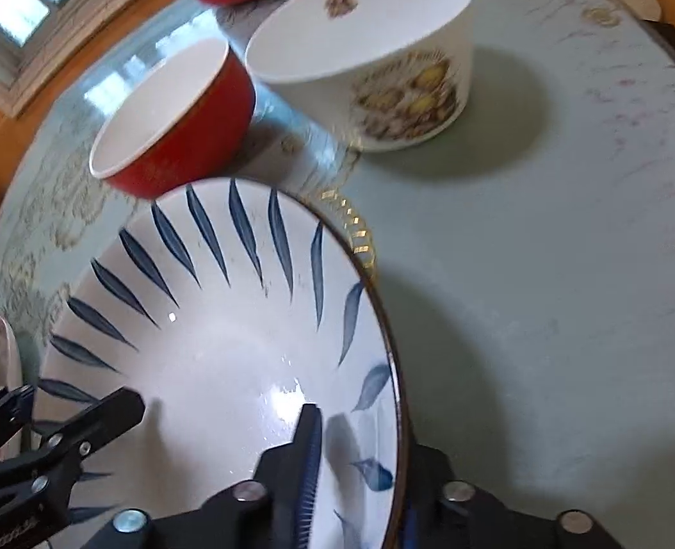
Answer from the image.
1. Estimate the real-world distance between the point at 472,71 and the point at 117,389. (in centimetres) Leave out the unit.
25.2
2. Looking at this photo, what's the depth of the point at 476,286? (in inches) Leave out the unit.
5.6
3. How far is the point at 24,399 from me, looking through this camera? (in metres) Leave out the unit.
0.154
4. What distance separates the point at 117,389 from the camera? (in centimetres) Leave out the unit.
16.9
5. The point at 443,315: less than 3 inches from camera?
Nope.
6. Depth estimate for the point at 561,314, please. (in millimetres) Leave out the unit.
125
